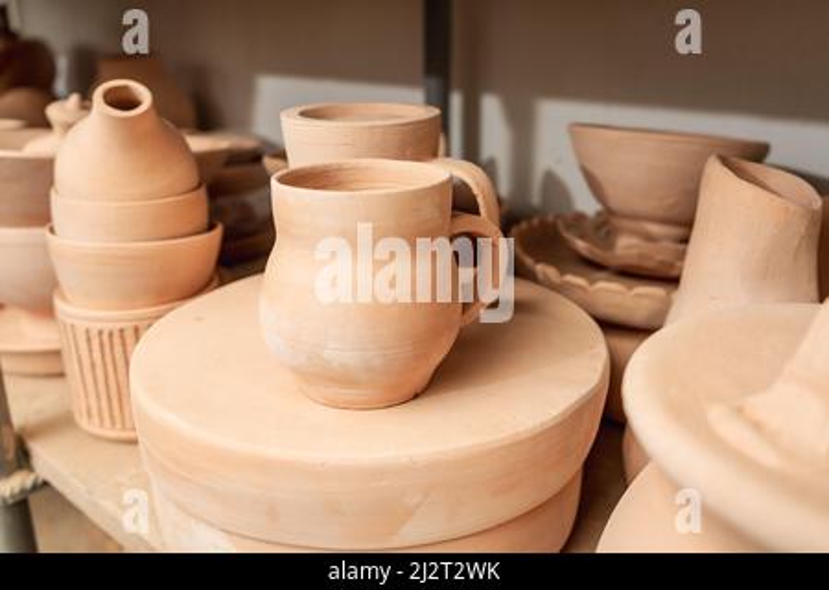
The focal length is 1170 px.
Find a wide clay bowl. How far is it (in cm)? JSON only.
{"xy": [651, 168], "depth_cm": 75.4}
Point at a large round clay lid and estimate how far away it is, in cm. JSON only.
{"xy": [367, 454], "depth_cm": 57.0}
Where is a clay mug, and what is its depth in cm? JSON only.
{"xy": [356, 312], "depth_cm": 57.8}
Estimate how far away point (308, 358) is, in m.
0.59
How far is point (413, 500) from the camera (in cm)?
57.3
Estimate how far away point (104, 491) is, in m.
0.75
